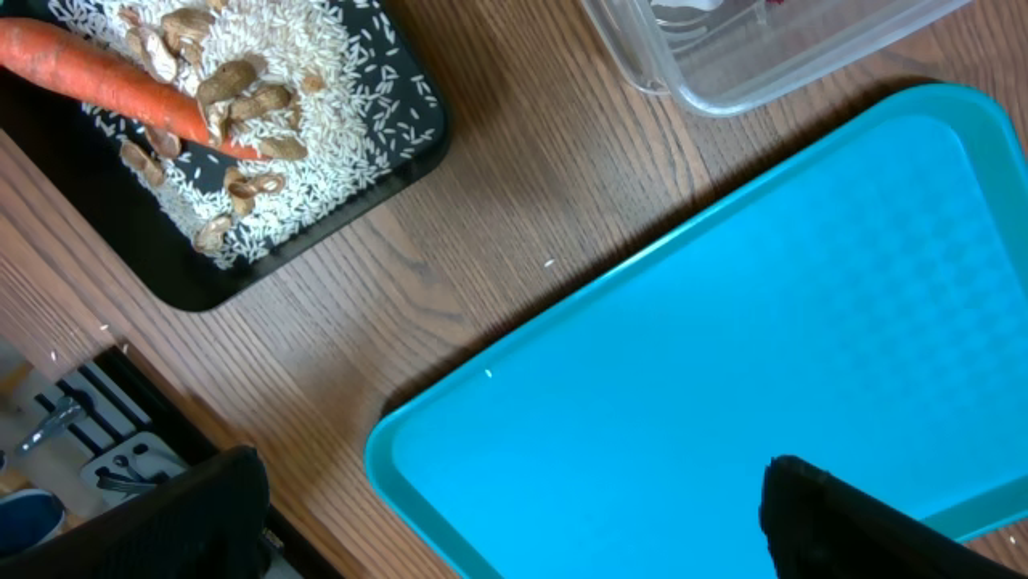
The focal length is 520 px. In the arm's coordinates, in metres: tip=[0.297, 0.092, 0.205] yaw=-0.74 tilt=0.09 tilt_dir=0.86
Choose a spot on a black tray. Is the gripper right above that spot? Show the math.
Black tray: at (44, 121)
Spot straight below the gripper: (516, 216)
Gap right in the image: about -0.250 m
Gap up in the image: about 0.050 m
Image right, in the arm's axes = (cos(yaw), sin(yaw)) = (cos(-0.74), sin(-0.74)) = (0.738, -0.674)
Image up, in the arm's axes = (-sin(yaw), cos(yaw)) = (0.674, 0.738)
Move = gap right * image right + gap up * image up = -0.250 * (0.738, -0.674) + 0.050 * (0.674, 0.738) = (-0.151, 0.205) m
Target = tip + move = (0.297, 0.092) + (-0.151, 0.205) = (0.146, 0.297) m
Distance to move = sqrt((-0.151)^2 + 0.205^2) = 0.255 m
Lined up (within 0.02 m)? 0.255 >= 0.02, so no
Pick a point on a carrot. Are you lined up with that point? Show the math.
Carrot: at (81, 71)
Spot straight below the gripper: (516, 216)
Gap right in the image: about -0.211 m
Gap up in the image: about 0.074 m
Image right, in the arm's axes = (cos(yaw), sin(yaw)) = (cos(-0.74), sin(-0.74)) = (0.738, -0.674)
Image up, in the arm's axes = (-sin(yaw), cos(yaw)) = (0.674, 0.738)
Move = gap right * image right + gap up * image up = -0.211 * (0.738, -0.674) + 0.074 * (0.674, 0.738) = (-0.106, 0.197) m
Target = tip + move = (0.297, 0.092) + (-0.106, 0.197) = (0.191, 0.289) m
Distance to move = sqrt((-0.106)^2 + 0.197^2) = 0.224 m
Lined up (within 0.02 m)? 0.224 >= 0.02, so no
